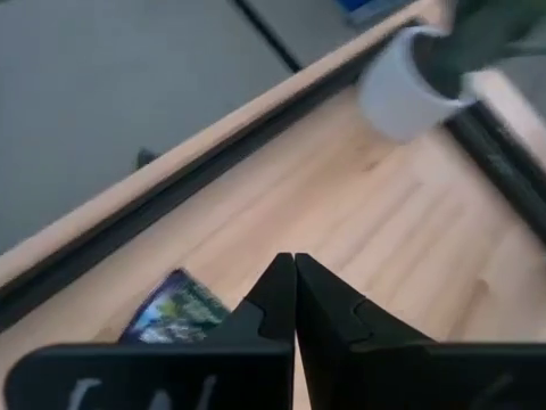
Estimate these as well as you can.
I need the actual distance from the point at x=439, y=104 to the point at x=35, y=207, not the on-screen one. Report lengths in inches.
41.6 in.

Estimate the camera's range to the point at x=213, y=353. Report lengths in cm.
3.5 cm.

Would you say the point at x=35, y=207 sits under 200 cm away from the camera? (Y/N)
Y.

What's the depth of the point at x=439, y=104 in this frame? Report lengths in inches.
14.1 in.

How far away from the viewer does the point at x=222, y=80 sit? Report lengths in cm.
140.8 cm.

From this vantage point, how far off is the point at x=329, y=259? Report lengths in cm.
32.8 cm.

